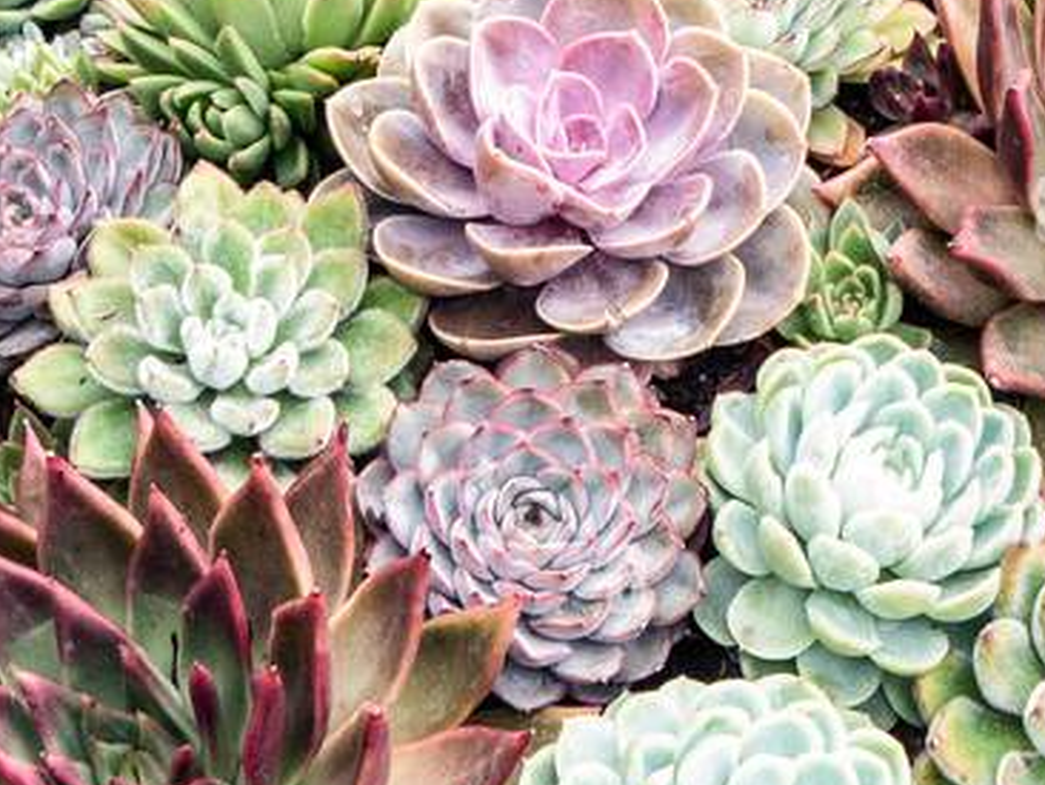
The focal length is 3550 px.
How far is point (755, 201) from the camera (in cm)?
98.9
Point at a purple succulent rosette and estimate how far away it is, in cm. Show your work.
Location: (583, 166)
Opposite edges: (338, 98), (806, 226)
Apparent size = sqrt((806 - 338)^2 + (226 - 98)^2) = 485 px
True size ≈ 13.6 cm
Distance = focal length * true size / apparent size = 3550 * 13.6 / 485 = 99.5 cm
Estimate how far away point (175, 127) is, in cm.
106.8
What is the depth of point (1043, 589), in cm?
93.1
